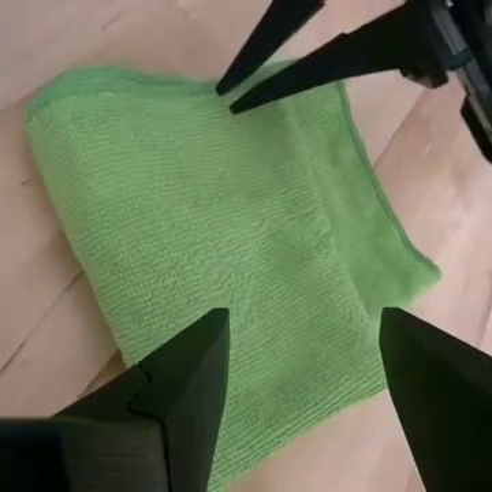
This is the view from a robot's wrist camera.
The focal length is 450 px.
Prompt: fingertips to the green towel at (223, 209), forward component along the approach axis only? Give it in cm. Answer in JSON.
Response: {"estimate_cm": 8.3}

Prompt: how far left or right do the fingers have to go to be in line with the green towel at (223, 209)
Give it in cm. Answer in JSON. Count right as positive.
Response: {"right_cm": -3.0}

